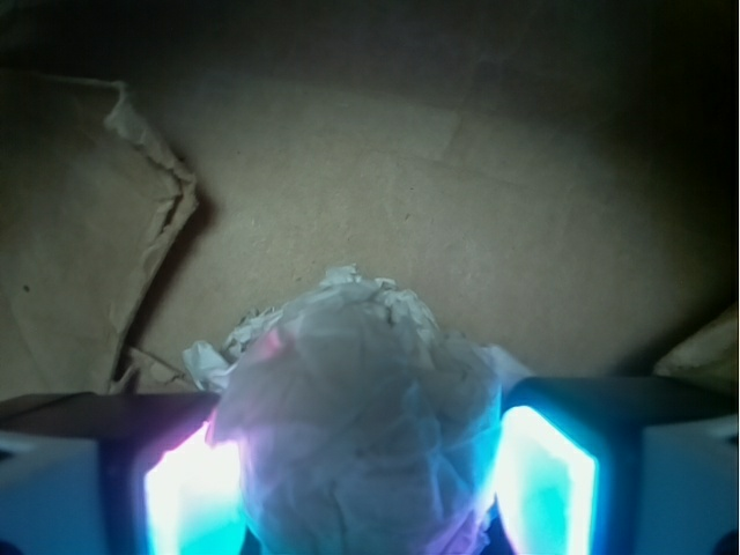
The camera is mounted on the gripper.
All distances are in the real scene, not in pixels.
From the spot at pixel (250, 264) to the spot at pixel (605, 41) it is 8.1 cm.
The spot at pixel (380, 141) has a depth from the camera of 8.0 cm.
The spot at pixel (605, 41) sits 6.5 cm from the camera.
